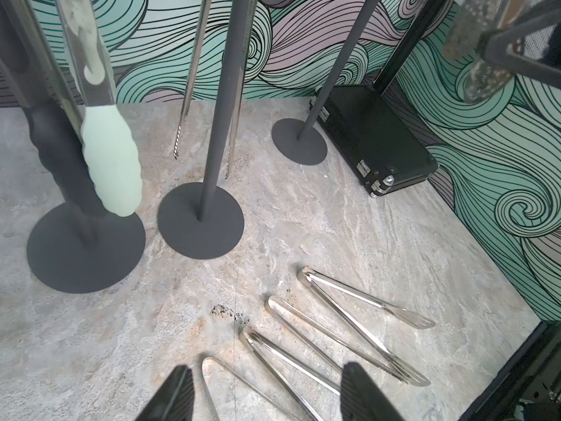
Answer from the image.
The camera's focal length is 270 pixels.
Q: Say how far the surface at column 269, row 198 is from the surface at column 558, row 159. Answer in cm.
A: 61.9 cm
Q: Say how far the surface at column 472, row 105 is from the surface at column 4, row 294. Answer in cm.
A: 96.9 cm
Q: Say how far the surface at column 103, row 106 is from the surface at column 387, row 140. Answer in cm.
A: 63.4 cm
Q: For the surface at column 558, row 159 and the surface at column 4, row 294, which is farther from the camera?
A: The surface at column 558, row 159
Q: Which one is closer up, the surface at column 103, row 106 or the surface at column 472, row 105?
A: The surface at column 103, row 106
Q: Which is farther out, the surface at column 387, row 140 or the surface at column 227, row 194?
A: The surface at column 387, row 140
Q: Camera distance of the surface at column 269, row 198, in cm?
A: 52.3 cm
